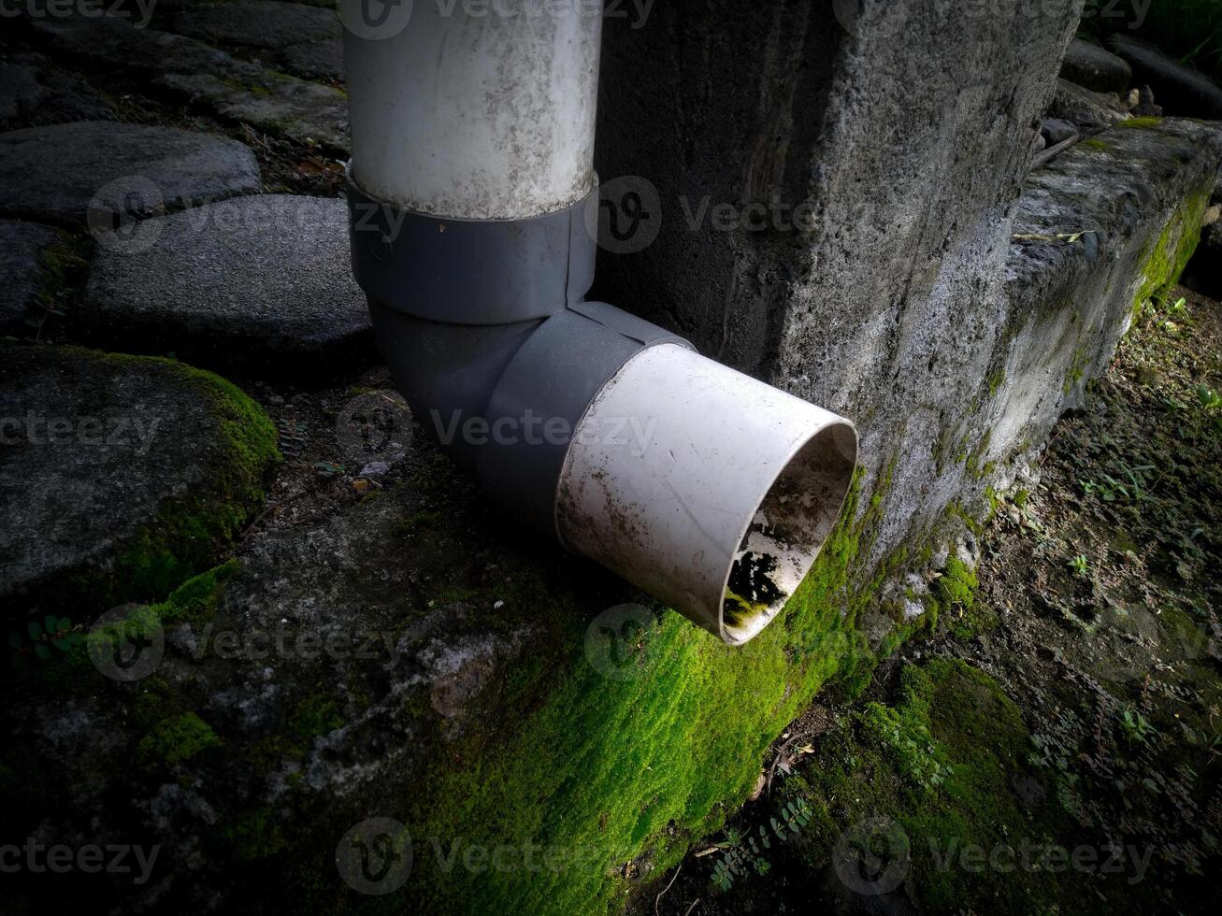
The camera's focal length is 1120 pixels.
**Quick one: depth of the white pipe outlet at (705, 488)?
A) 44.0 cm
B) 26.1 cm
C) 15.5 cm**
A)

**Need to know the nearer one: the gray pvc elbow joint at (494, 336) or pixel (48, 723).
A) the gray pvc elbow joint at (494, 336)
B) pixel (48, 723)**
B)

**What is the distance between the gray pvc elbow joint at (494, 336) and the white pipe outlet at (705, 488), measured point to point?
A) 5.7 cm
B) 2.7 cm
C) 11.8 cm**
C)

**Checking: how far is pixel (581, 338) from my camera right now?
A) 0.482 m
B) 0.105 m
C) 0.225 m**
A)

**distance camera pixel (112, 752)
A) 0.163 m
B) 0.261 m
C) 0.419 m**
C)

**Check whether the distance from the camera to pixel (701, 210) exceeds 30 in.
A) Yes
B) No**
B)

